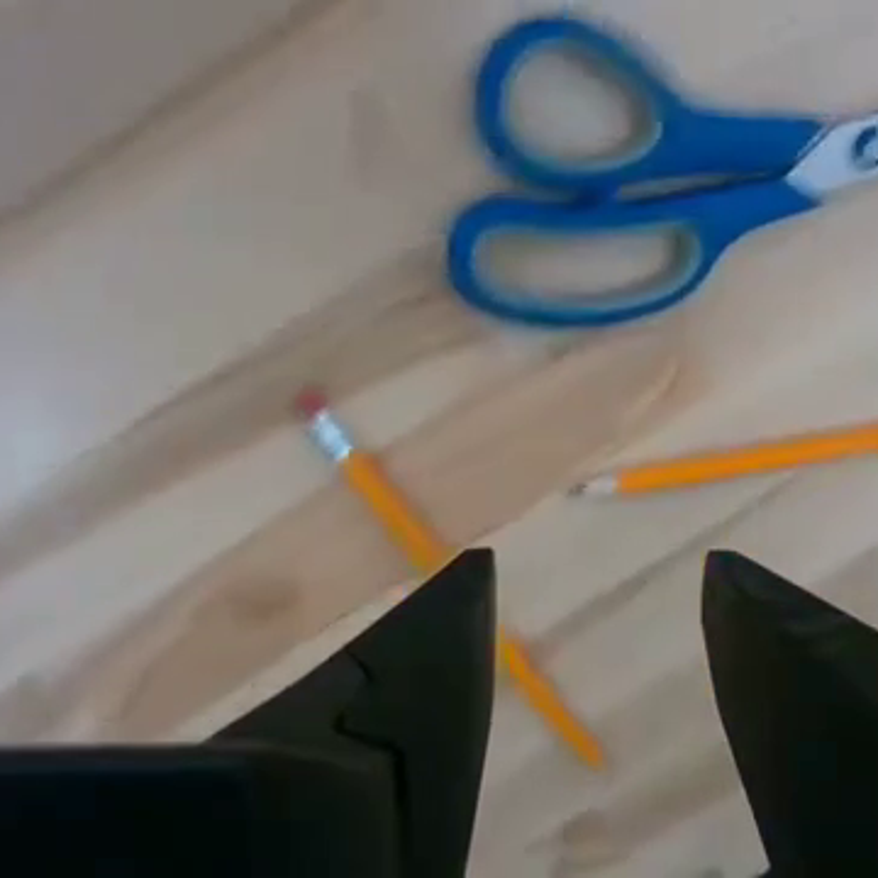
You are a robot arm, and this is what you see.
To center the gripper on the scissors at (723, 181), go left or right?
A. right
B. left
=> A.
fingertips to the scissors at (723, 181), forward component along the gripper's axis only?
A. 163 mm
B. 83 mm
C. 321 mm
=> B.
